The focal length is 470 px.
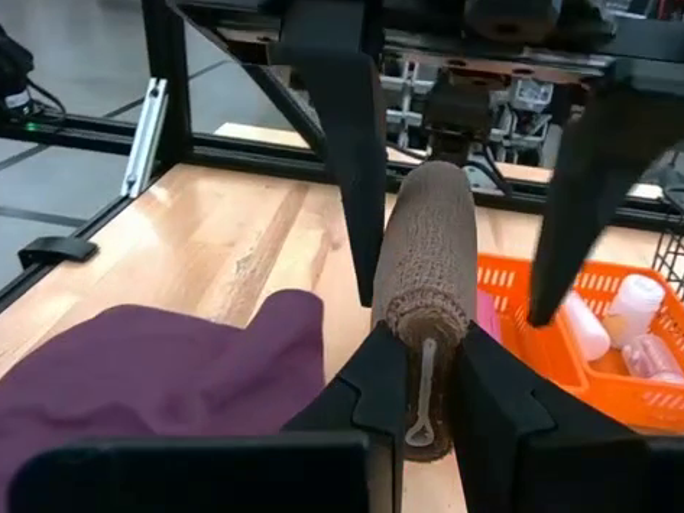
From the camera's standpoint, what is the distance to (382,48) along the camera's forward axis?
0.14 meters

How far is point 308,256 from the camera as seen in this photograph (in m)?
0.48

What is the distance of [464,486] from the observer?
8.2cm

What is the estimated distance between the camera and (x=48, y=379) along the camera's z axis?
252mm

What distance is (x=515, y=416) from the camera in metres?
0.06

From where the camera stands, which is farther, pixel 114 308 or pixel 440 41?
pixel 114 308

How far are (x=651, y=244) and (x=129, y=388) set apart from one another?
0.60m

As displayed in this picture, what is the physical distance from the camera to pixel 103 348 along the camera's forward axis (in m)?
0.28

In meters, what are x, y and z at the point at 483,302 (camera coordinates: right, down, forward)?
(0.119, 0.039, 0.382)

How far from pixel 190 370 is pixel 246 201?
34.0 centimetres

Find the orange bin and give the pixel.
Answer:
[663, 373]

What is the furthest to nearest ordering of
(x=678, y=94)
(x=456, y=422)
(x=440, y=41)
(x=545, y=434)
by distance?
(x=440, y=41) → (x=678, y=94) → (x=456, y=422) → (x=545, y=434)

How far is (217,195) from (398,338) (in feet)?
1.72

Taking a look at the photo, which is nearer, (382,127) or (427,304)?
(427,304)

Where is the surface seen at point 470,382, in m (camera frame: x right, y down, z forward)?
(0.021, 0.021, 0.076)

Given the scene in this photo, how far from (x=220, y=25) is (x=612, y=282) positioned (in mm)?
394

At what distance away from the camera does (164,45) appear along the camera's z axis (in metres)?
0.57

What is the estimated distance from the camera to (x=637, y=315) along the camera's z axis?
36.8 centimetres
